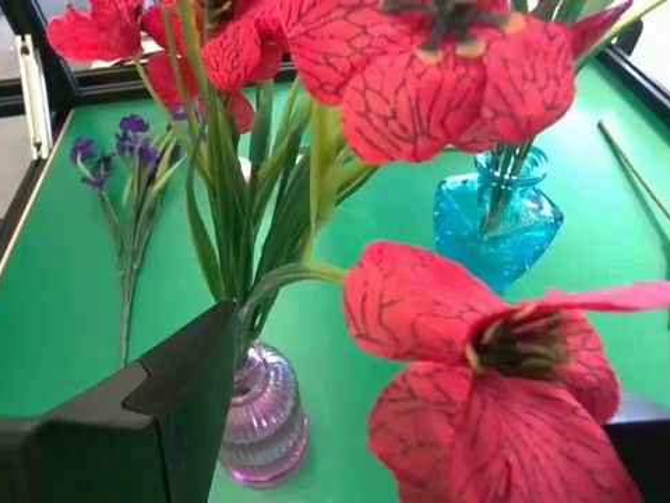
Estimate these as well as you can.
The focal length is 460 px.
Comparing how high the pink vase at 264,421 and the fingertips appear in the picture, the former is lower.
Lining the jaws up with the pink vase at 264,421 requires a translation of 0.027 metres to the left and 0.112 metres down.
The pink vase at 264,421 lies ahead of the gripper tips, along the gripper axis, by 0.093 metres.
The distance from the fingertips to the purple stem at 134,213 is 0.406 metres.
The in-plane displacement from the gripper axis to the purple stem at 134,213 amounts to 0.179 metres to the left and 0.076 metres down.
